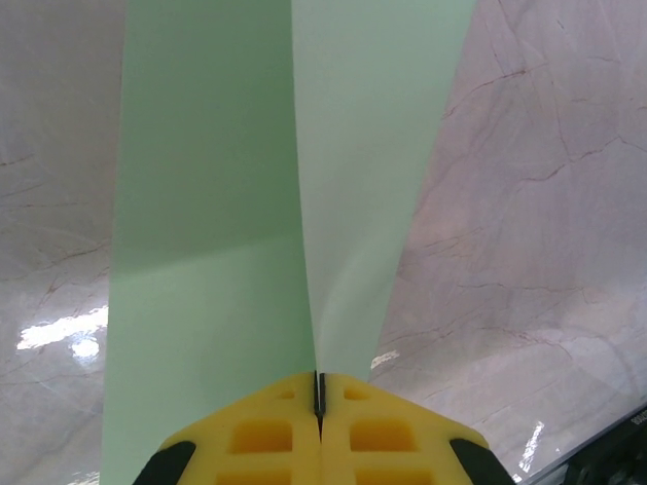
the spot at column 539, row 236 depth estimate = 197 millimetres.
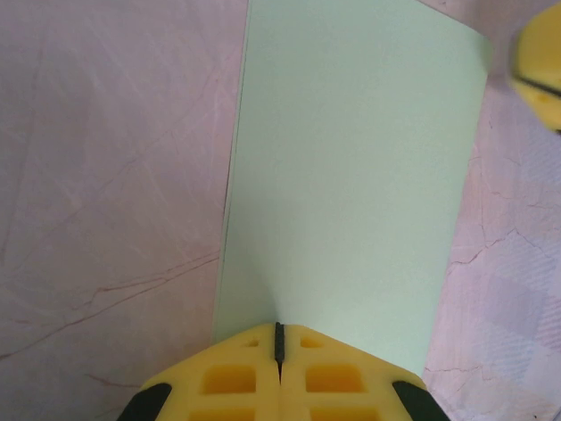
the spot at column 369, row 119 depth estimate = 99 millimetres.
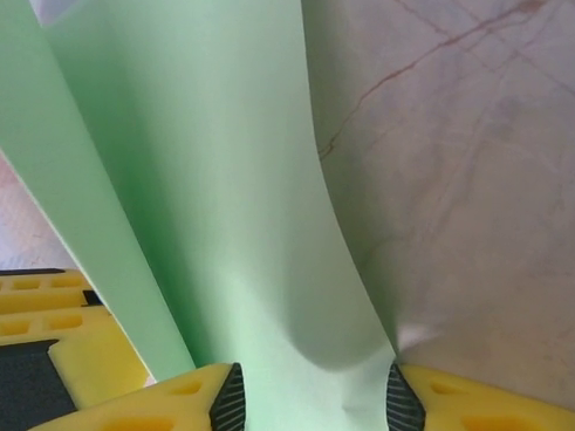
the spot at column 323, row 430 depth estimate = 116 millimetres.
